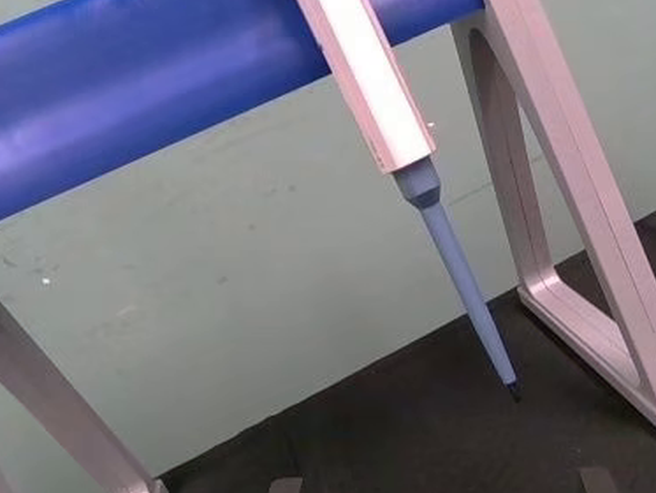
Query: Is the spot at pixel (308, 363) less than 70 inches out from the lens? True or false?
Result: True
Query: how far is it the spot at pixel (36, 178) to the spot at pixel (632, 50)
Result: 24.8 inches
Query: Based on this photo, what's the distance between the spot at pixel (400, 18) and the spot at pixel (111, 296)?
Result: 19.1 inches
